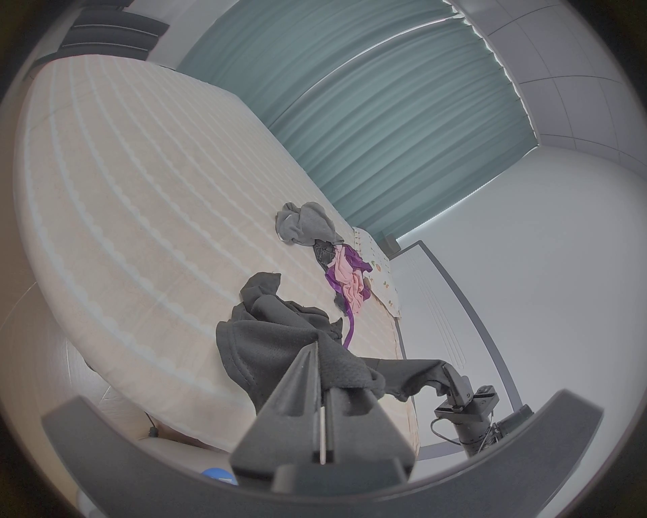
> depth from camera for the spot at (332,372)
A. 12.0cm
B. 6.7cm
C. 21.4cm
B. 6.7cm
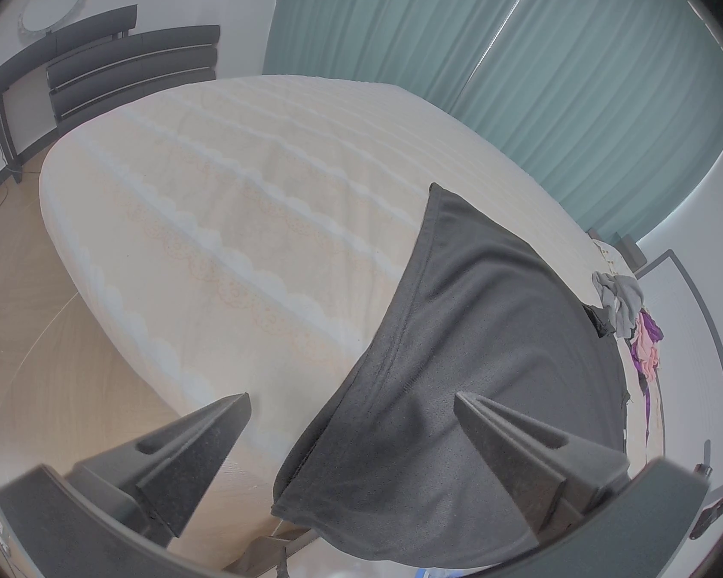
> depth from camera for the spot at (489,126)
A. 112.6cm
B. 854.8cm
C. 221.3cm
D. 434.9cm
A. 112.6cm
